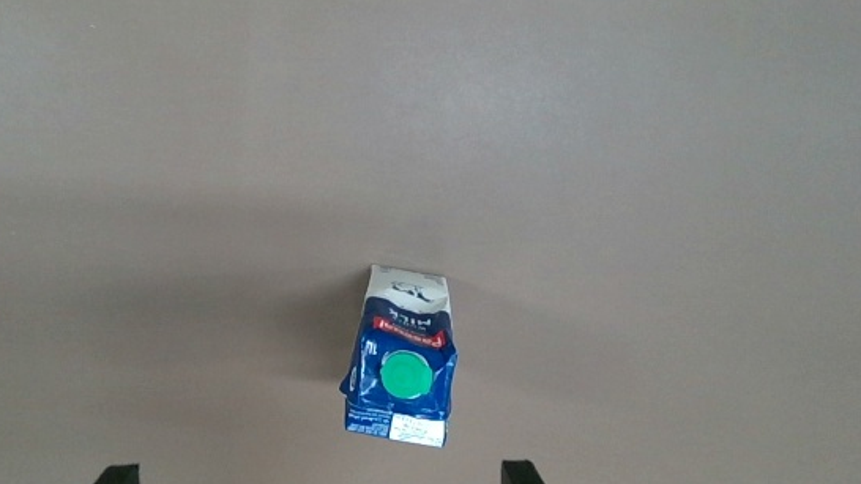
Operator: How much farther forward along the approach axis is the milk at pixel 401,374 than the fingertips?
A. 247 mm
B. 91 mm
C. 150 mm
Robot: A. 247 mm
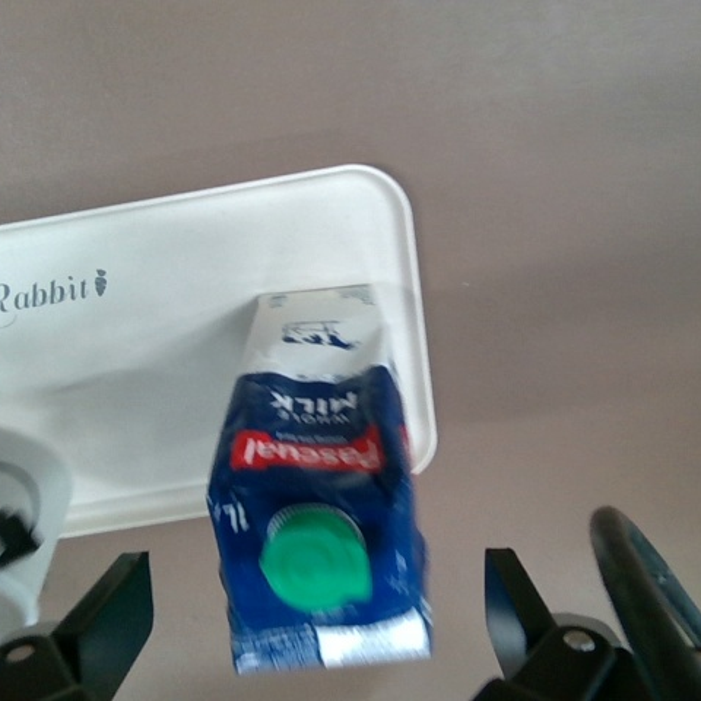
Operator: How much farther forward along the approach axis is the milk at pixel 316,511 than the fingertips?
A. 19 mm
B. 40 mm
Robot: A. 19 mm
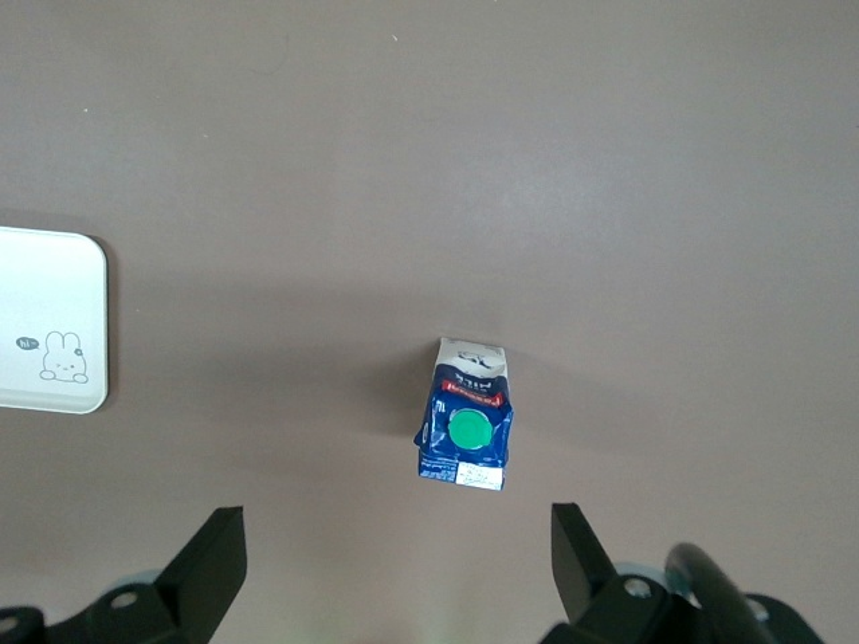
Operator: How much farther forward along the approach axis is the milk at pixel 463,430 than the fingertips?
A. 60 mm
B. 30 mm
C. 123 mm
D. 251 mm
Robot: D. 251 mm
